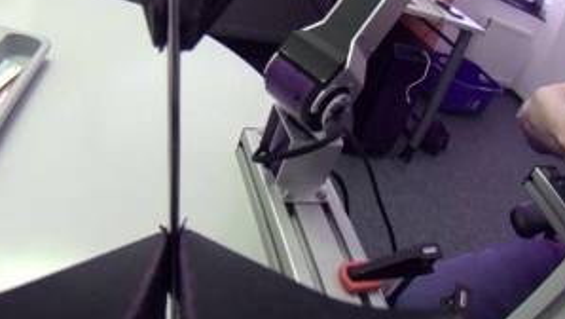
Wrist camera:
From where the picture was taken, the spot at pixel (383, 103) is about 69.6 in away.
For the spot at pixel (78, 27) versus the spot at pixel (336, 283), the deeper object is the spot at pixel (78, 27).
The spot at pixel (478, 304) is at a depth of 25.6 in.
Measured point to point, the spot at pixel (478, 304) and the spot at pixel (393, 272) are 15.4 in apart.
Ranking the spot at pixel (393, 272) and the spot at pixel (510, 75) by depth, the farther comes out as the spot at pixel (510, 75).
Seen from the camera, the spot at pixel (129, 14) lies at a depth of 29.3 in.
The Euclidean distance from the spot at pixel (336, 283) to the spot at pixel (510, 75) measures 145.7 in.
